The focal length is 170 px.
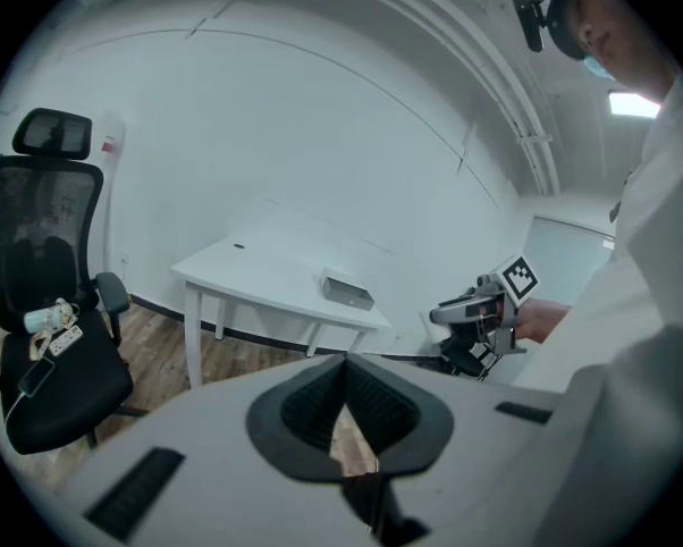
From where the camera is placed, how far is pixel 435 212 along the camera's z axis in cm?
122.5

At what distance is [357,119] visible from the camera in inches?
34.16

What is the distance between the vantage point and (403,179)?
3.537 feet

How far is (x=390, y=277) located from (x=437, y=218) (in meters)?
0.620

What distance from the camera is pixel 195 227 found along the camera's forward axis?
839mm

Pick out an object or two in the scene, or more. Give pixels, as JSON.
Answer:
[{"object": "box", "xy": [348, 292]}]

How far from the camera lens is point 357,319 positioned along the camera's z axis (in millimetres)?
663

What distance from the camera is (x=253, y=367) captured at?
98.7cm

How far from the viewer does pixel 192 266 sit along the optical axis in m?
0.482

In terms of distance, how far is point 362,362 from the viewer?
9.7 cm

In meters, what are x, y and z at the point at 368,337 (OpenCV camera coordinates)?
(0.121, 0.292, 0.746)

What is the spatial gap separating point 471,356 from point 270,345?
2.005m

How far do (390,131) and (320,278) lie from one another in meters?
1.089

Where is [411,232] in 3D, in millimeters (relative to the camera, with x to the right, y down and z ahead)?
(531, -316, 1231)

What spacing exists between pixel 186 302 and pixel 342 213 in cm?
93.6

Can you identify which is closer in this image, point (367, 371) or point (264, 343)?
point (367, 371)

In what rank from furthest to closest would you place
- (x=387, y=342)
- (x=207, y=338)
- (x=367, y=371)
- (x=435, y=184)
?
(x=387, y=342) → (x=435, y=184) → (x=207, y=338) → (x=367, y=371)

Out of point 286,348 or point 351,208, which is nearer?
point 351,208
